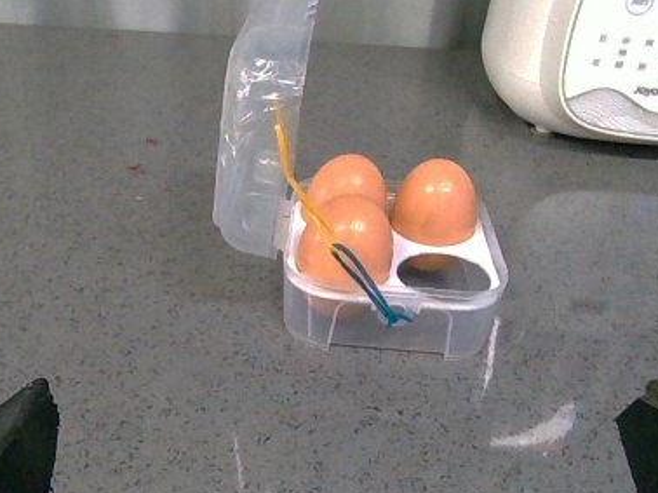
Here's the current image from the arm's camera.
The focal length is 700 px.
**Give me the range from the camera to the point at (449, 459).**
26.6 centimeters

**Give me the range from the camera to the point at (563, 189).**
48.2 centimeters

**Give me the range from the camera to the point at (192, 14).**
73.7 centimeters

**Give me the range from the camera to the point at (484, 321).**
31.1 centimeters

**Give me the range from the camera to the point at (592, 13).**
47.4 centimeters

